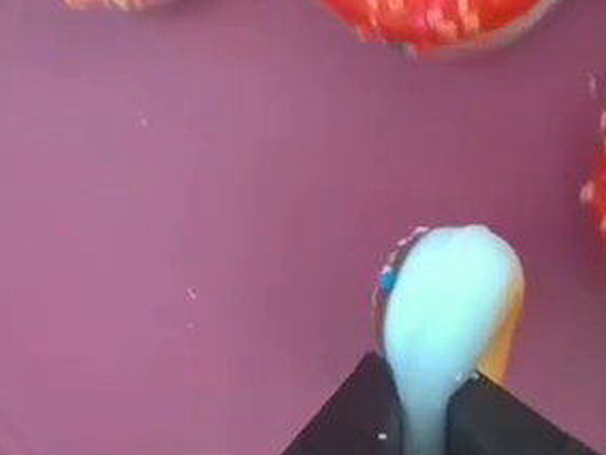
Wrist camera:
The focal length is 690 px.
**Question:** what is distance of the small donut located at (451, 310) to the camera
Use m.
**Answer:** Around 0.091 m

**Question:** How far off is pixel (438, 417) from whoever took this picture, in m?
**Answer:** Around 0.089 m

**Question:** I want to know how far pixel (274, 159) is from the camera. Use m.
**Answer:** Around 0.132 m

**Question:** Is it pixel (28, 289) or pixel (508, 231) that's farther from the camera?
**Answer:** Pixel (28, 289)

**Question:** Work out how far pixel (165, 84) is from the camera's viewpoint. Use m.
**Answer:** Around 0.135 m

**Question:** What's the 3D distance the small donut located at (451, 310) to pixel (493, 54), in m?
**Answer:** Around 0.049 m

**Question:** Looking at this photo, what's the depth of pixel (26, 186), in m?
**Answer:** Around 0.147 m

